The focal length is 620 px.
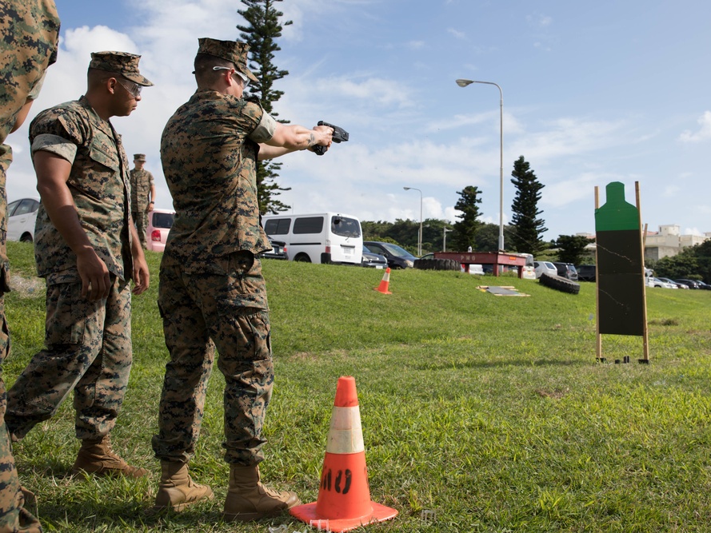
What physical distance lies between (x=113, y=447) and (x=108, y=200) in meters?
1.52

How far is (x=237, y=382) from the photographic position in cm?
269

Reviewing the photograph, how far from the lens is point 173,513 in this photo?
9.16 ft

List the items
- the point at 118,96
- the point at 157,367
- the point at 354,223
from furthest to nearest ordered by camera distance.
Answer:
the point at 354,223
the point at 157,367
the point at 118,96

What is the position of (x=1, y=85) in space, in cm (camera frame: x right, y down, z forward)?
(-103, -53, 183)

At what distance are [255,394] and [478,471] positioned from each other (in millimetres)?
1364

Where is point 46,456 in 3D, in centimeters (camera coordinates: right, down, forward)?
(-171, 105, 347)

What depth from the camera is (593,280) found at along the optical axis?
40.2 meters

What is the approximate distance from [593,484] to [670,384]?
3.10m

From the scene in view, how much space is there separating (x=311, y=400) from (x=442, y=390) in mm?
1207

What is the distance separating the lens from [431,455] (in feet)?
11.8

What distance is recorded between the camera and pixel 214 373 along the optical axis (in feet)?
21.4

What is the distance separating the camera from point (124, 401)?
16.3 ft

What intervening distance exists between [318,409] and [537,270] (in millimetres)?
38308

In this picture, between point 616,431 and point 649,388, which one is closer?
point 616,431

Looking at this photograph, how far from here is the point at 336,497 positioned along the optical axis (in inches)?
108

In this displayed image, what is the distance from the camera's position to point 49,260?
310 centimetres

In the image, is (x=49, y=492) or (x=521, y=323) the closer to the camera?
(x=49, y=492)

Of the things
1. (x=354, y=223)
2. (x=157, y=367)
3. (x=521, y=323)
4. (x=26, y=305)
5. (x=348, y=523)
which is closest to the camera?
(x=348, y=523)

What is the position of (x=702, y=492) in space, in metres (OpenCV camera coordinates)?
(1.69, 1.10, 2.99)

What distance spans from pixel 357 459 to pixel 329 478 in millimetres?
155

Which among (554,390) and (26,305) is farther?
(26,305)

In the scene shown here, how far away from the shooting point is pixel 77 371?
2961 mm
